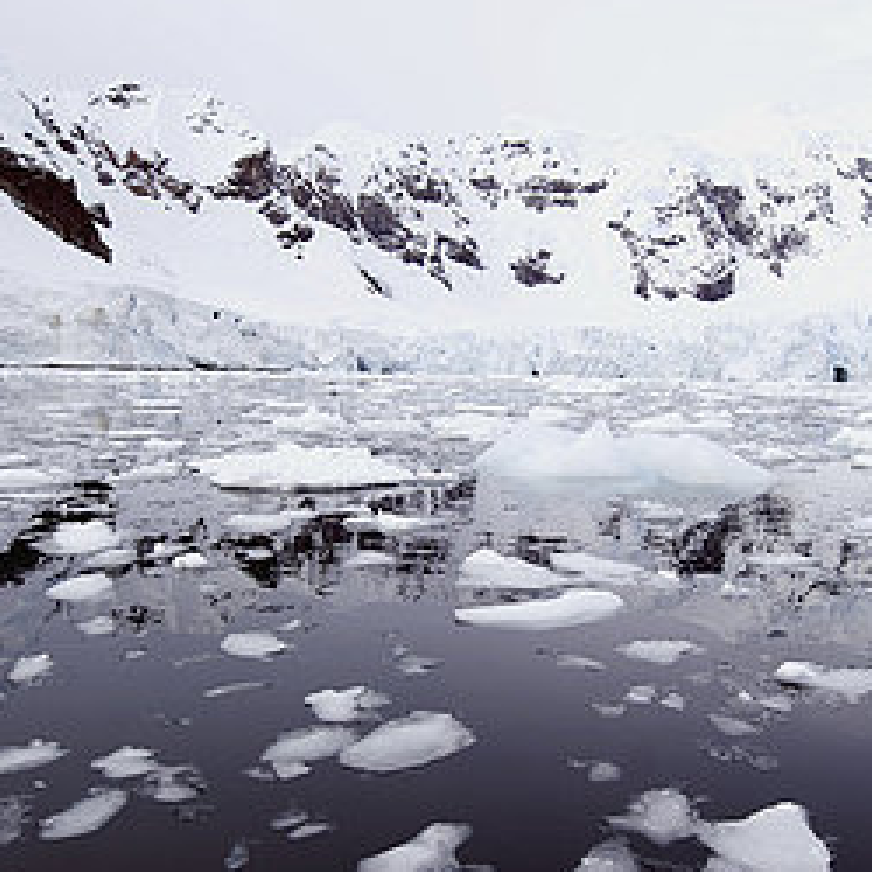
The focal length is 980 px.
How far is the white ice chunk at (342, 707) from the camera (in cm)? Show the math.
Edge pixels: (308, 710), (389, 701)
Physical size: about 21.2 cm
Size in pixels = sqrt((389 - 308)^2 + (710 - 701)^2) = 81 px
Depth = focal length * physical size / size in pixels = 980 * 21.2 / 81 = 256.5 cm
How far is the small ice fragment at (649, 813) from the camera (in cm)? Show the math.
Edge pixels: (608, 822), (701, 822)
Physical size: about 18.8 cm
Size in pixels = 701 - 608 = 93 px
Depth = focal length * physical size / size in pixels = 980 * 18.8 / 93 = 198.1 cm
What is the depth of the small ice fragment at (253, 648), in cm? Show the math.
Edge pixels: (220, 646), (287, 646)
Physical size: about 20.8 cm
Size in pixels = 287 - 220 = 67 px
Depth = focal length * physical size / size in pixels = 980 * 20.8 / 67 = 304.2 cm
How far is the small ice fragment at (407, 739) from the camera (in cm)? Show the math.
Edge pixels: (344, 766), (463, 724)
Physical size: about 29.6 cm
Size in pixels = sqrt((463 - 344)^2 + (766 - 724)^2) = 126 px
Depth = focal length * physical size / size in pixels = 980 * 29.6 / 126 = 230.2 cm
